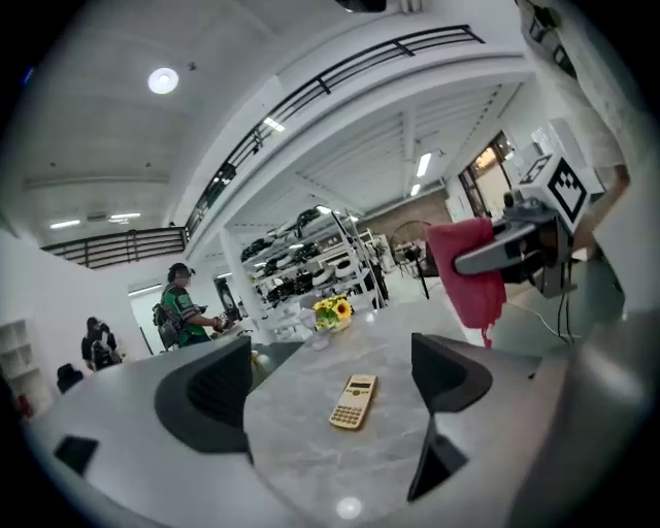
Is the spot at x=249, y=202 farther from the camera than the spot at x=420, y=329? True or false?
true

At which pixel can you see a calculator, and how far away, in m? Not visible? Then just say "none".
x=354, y=400, 0.29 m

